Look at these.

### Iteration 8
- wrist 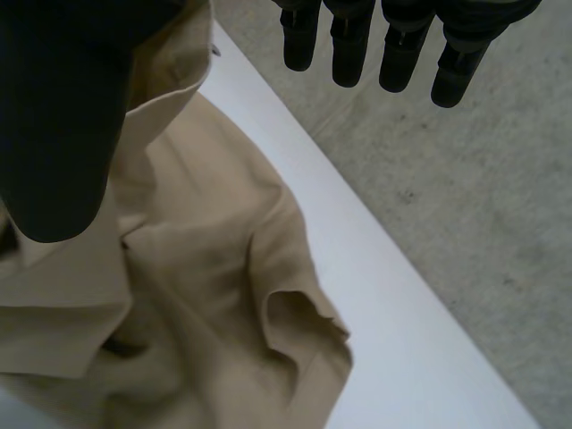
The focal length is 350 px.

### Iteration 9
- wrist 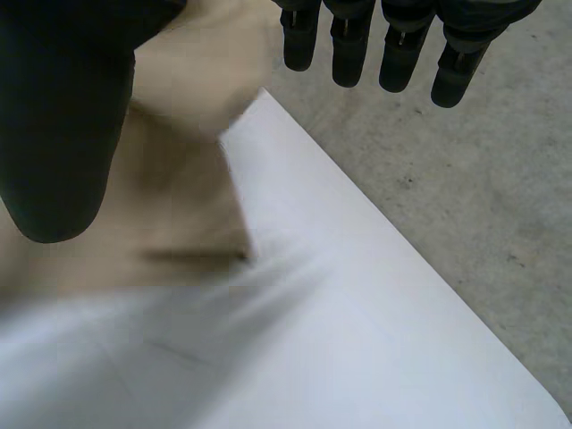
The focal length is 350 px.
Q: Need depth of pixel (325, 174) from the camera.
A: Relative to the camera, pixel (325, 174) sits at a depth of 0.628 metres.
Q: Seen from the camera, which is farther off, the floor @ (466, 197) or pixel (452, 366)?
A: Of the floor @ (466, 197) and pixel (452, 366), the one farther from the camera is the floor @ (466, 197).
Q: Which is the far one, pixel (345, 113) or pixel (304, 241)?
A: Of the pair pixel (345, 113) and pixel (304, 241), the one farther out is pixel (345, 113).
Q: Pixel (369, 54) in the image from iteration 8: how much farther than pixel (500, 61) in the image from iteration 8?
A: The range offset of pixel (369, 54) in the image from iteration 8 beyond pixel (500, 61) in the image from iteration 8 is 0.101 metres.
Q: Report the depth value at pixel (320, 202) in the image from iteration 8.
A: Measured from the camera, pixel (320, 202) in the image from iteration 8 is 0.566 metres away.
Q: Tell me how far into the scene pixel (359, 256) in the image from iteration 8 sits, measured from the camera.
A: The camera is separated from pixel (359, 256) in the image from iteration 8 by 0.542 metres.
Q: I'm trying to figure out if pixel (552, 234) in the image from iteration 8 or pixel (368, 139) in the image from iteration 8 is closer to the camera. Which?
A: Looking at pixel (552, 234) in the image from iteration 8 and pixel (368, 139) in the image from iteration 8, what sits nearer the lens is pixel (552, 234) in the image from iteration 8.
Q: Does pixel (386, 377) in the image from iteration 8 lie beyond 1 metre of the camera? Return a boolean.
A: False
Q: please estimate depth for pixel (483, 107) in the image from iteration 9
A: The depth of pixel (483, 107) in the image from iteration 9 is 0.544 metres.
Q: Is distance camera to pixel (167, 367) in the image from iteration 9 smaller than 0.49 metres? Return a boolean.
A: True
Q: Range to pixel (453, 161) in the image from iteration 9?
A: Pixel (453, 161) in the image from iteration 9 appears at a camera distance of 0.578 metres.
